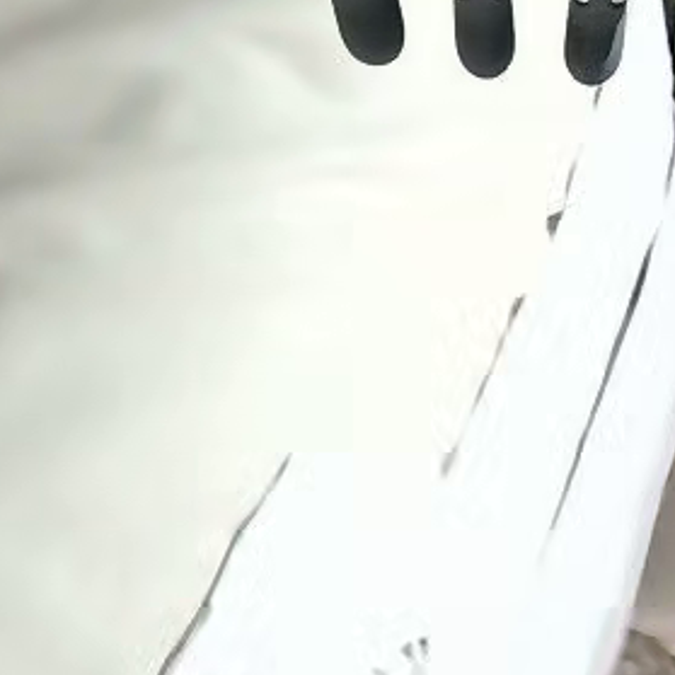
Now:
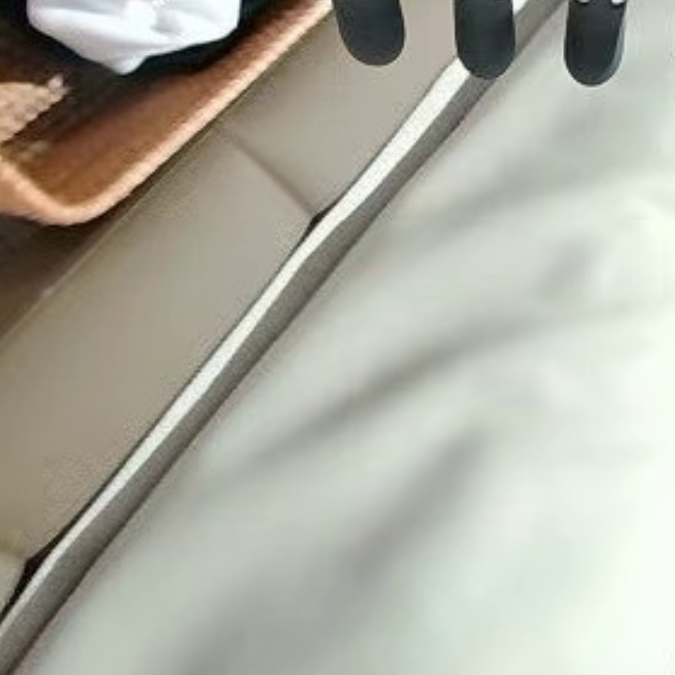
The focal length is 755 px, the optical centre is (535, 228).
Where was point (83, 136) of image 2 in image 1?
out of view
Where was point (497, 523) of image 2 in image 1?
[9, 364]
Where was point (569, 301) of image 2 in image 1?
[125, 142]
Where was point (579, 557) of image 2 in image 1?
[113, 392]
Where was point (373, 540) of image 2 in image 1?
out of view
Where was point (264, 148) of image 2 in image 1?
out of view
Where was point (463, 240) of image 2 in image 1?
[7, 70]
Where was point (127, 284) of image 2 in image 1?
out of view
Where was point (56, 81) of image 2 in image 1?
out of view
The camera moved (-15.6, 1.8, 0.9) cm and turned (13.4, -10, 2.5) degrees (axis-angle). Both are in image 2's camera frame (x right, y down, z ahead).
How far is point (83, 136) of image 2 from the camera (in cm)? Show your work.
Match in image 1: out of view, so can't triangulate
Depth by eye ≈ 39.1 cm
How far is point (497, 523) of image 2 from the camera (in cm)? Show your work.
Match in image 1: (9, 364)
Lens distortion: small
With the camera's turn undone = (9, 364) rotated by (-13.4, 10, -2.5) degrees = (166, 554)
Shift in x = 166 − 497 = -331 px
Pixels from centre = 166 − 535 = -369 px
Depth = (focal length × move right − pixels from centre × move ahead) / shift = (755 × (-15.6) − (-369) × 0.9) / (-331) = (-11778 − (-332.1)) / (-331) = -11445.9 / (-331) = 34.6 cm
